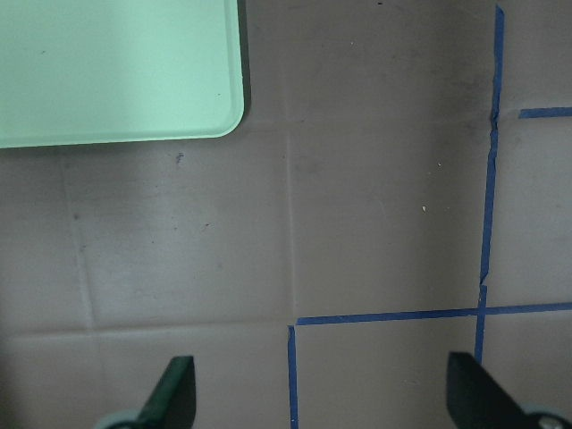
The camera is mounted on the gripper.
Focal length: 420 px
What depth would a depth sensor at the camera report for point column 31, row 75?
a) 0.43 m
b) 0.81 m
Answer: a
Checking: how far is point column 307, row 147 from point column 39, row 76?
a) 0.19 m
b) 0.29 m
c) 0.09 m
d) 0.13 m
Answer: b
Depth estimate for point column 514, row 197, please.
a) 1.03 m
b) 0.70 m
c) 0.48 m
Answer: c
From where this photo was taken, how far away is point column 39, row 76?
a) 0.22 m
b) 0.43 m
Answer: b
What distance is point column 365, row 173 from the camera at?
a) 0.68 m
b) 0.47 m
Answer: b
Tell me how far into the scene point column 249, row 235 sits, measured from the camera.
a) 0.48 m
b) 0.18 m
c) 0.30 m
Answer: a
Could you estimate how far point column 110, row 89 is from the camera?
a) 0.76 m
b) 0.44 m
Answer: b
